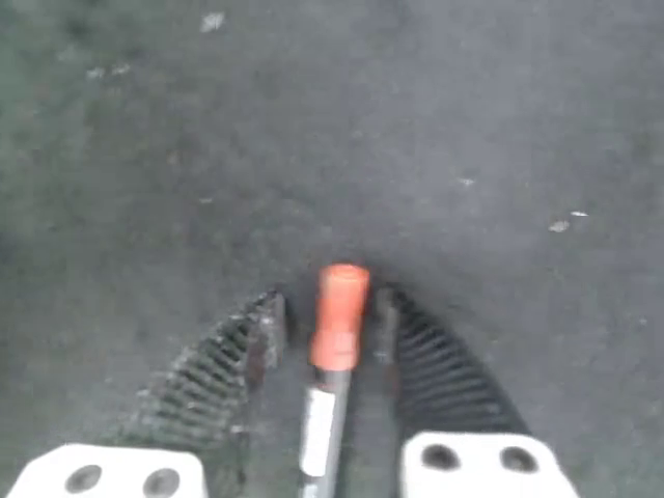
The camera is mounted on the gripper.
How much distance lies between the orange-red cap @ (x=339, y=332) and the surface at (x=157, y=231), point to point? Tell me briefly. Roughly 5.0 cm.
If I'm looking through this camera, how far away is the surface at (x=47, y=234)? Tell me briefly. 11.1 cm, roughly.
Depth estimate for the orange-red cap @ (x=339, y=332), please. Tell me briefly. Maybe 11.4 cm.
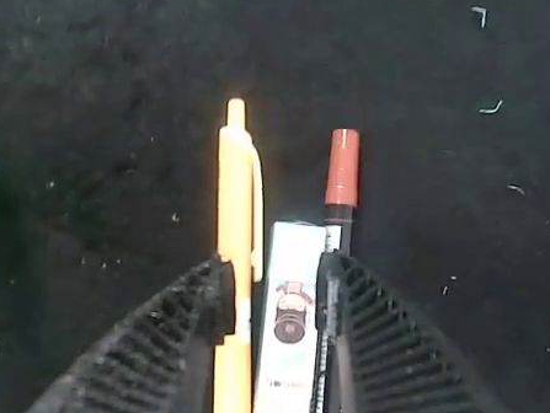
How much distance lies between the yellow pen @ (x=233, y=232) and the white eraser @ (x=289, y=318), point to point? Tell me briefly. Roughly 3.1 cm.
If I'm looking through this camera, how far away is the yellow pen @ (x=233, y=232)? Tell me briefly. 16.9 cm, roughly.
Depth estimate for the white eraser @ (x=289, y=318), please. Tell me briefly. Maybe 16.6 cm.
